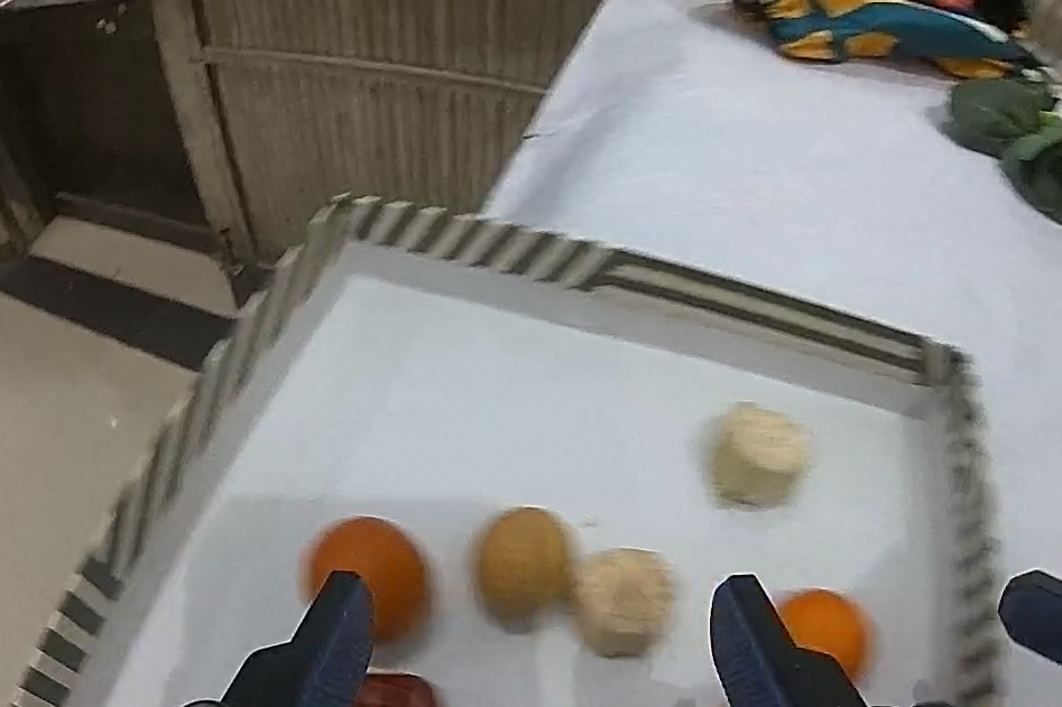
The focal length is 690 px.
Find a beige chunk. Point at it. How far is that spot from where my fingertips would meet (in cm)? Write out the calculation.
Where the fingertips would meet: pixel (538, 605), depth ≈ 13.1 cm
Beige chunk: pixel (757, 454), depth ≈ 19.0 cm
Ahead = object depth − fingertip depth = 19.0 − 13.1 = 5.9 cm
Right of the fingertips ≈ 6.2 cm
Down from the fingertips ≈ -2.6 cm
Straight-line distance = √(ahead² + right² + down²) = √(5.9² + 6.2² + (-2.6)²) = 8.9 cm
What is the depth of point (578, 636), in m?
0.177
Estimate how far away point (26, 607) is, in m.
0.899
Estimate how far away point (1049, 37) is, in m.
0.463
